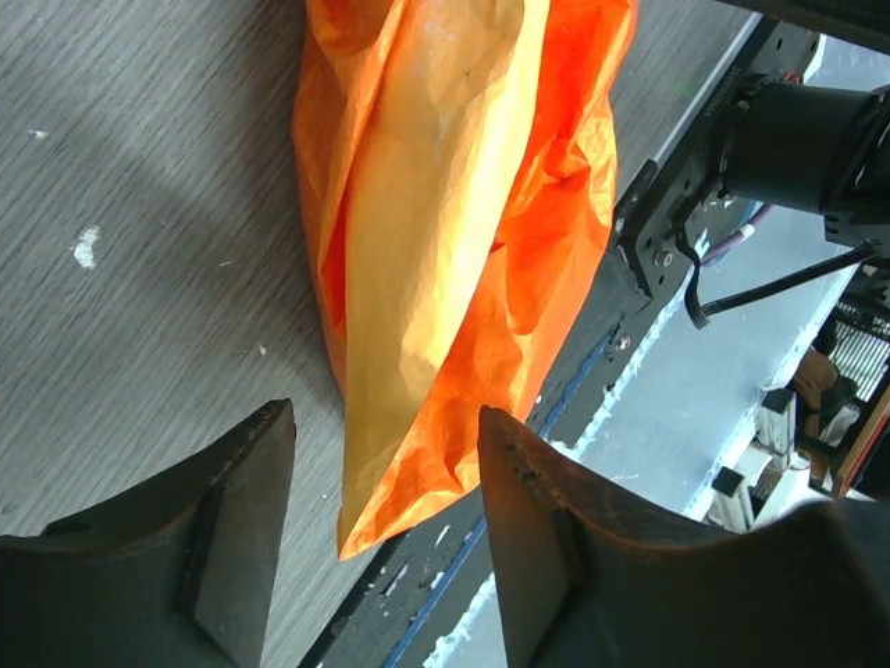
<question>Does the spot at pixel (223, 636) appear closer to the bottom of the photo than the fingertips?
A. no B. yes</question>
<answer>B. yes</answer>
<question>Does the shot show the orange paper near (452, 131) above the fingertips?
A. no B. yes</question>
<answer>B. yes</answer>
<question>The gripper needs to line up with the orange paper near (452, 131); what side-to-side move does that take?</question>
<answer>right: 1.5cm</answer>
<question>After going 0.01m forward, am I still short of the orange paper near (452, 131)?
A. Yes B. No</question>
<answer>A. Yes</answer>
